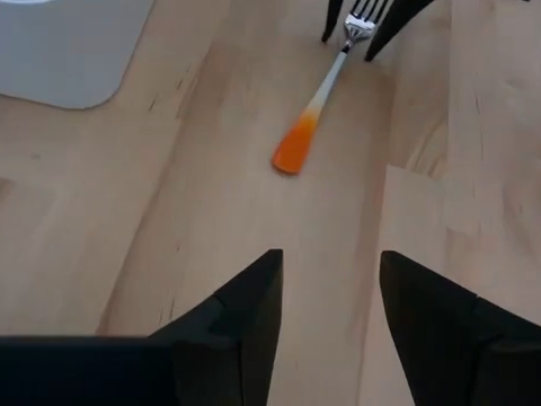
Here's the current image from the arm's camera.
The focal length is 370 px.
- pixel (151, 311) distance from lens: 8 inches
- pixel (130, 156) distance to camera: 9 inches
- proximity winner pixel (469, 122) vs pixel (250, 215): pixel (250, 215)
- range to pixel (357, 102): 10 inches
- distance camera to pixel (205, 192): 9 inches
